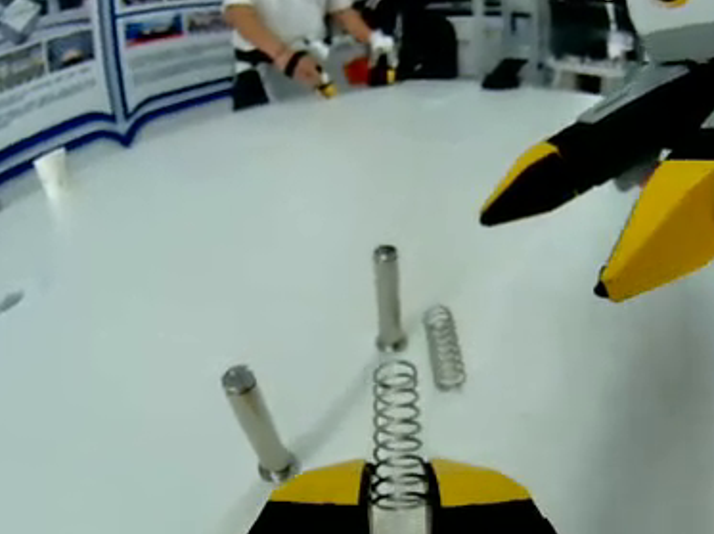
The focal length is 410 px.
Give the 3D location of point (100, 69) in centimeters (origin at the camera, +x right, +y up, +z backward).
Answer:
(-134.8, 101.0, -161.7)

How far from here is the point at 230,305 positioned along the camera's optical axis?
0.264m

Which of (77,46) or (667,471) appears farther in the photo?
(77,46)

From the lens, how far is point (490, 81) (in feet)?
4.104

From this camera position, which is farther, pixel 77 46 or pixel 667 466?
pixel 77 46

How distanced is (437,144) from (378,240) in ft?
1.040

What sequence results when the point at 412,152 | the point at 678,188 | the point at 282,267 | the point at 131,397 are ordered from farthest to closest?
the point at 412,152 → the point at 282,267 → the point at 131,397 → the point at 678,188

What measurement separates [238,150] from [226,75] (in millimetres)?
1988

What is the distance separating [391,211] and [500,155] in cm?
24.0

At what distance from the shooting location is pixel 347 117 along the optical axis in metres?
0.842

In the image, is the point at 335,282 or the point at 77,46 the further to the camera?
the point at 77,46

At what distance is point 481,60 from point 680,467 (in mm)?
2384

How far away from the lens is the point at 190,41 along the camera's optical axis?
1.984 metres

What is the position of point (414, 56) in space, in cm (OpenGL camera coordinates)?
(32.4, 126.3, -218.7)

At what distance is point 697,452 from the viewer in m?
0.121

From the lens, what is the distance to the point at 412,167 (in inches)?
19.24

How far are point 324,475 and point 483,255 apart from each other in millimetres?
230

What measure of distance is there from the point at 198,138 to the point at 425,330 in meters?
0.807

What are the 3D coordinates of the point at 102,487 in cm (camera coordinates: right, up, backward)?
(-12.2, -10.2, -14.3)

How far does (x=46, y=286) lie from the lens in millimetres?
316

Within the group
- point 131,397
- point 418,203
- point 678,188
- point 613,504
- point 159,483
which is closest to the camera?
point 678,188

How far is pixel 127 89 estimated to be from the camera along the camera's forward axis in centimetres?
178.9

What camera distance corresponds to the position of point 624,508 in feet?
0.370
